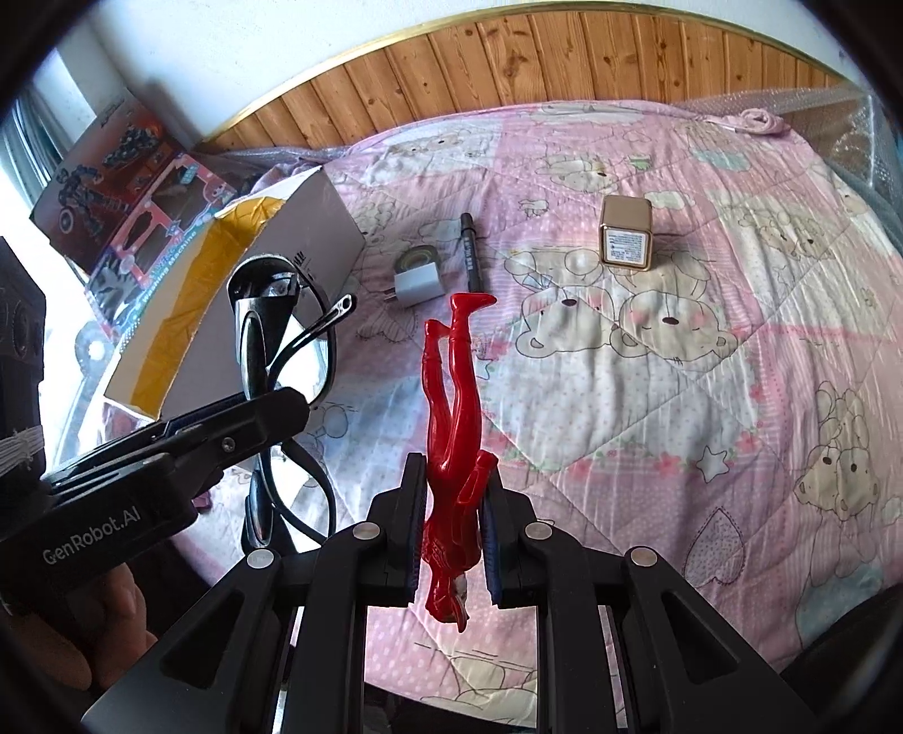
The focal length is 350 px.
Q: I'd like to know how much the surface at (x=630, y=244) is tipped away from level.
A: 90°.
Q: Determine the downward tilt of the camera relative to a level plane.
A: 54°.
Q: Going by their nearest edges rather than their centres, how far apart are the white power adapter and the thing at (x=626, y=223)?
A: 14.4cm.
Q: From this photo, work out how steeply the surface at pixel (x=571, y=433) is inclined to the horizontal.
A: 0°.
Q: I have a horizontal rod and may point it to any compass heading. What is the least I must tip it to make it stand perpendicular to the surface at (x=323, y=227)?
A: 1°.
